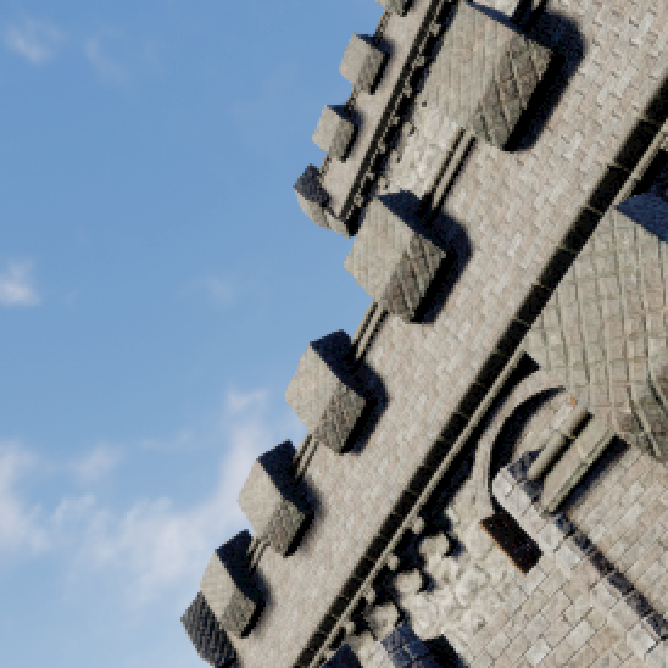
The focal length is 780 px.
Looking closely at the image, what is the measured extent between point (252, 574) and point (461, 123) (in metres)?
10.6

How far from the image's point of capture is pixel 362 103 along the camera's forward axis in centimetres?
3118

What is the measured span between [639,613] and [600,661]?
45.2 inches

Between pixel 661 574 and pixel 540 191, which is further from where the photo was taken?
pixel 540 191

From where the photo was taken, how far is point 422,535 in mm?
13726

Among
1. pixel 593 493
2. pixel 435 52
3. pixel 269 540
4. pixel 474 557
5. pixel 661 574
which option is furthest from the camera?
pixel 435 52

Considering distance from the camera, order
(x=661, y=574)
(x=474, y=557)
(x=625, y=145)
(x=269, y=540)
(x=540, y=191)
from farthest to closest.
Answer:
(x=269, y=540) → (x=474, y=557) → (x=540, y=191) → (x=625, y=145) → (x=661, y=574)

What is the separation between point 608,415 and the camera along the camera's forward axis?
21.5 feet

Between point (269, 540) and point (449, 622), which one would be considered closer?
point (449, 622)

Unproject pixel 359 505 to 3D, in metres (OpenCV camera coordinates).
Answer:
(0.50, 3.40, 14.83)

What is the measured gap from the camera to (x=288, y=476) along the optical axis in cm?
1648

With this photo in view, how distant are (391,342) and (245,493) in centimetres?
514

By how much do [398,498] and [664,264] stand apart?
27.9ft

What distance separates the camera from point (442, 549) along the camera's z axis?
44.2 ft

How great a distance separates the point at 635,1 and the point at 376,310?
5.88 meters

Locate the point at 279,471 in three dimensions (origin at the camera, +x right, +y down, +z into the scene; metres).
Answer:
(-1.18, 3.05, 16.50)

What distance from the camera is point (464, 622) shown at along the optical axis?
13.2 meters

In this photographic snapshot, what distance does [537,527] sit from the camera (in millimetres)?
7589

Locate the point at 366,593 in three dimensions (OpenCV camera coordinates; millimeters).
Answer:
(664, 5119, 14619)

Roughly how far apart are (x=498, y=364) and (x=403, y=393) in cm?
204

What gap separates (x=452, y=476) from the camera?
13.6 m

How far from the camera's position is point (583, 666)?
25.2 ft
